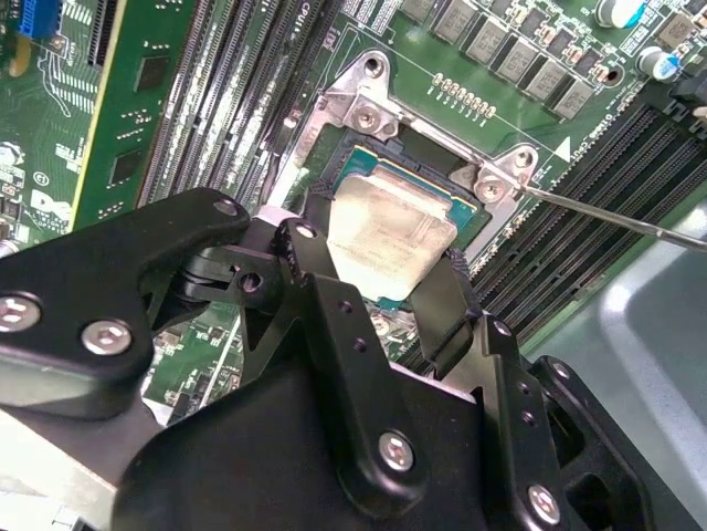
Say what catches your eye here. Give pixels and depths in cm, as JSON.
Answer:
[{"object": "cpu", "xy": [389, 235], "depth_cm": 14.4}]

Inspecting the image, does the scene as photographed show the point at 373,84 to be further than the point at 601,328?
No

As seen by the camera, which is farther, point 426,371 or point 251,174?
point 426,371

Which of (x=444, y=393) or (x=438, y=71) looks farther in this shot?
(x=438, y=71)

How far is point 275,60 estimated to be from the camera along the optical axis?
0.411 feet

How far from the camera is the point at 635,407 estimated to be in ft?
0.46

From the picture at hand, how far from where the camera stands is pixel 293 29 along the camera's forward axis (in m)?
0.12

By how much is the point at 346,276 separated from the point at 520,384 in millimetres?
73

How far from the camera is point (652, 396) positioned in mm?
138

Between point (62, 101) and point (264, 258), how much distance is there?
9.1cm

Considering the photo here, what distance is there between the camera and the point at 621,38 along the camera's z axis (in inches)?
4.72

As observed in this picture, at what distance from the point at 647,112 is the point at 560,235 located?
4.6cm

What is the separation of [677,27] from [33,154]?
0.20 metres

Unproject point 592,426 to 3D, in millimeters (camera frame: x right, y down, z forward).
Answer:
(54, 36, 97)

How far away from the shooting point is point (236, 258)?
100 millimetres

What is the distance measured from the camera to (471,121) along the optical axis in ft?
0.44

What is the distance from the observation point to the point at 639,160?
0.14 metres

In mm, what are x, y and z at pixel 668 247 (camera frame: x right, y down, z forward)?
(114, -6, 155)
